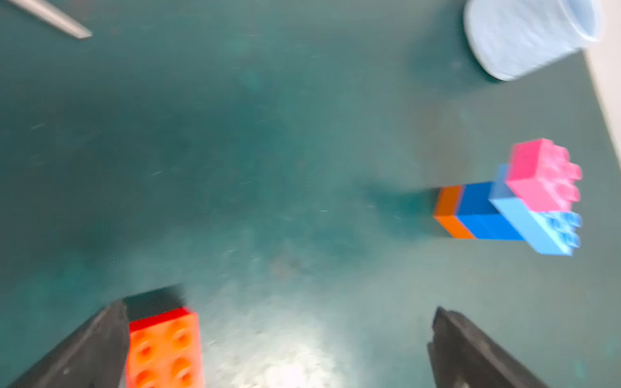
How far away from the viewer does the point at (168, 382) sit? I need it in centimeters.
I'd estimate 15.4 centimeters.
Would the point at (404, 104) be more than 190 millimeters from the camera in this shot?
yep
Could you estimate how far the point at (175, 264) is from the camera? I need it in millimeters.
Around 176 millimeters.
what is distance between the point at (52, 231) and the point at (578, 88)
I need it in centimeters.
Best guess: 65.7 centimeters.
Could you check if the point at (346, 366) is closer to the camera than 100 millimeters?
nope
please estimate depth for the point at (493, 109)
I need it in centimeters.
Depth: 36.8 centimeters.
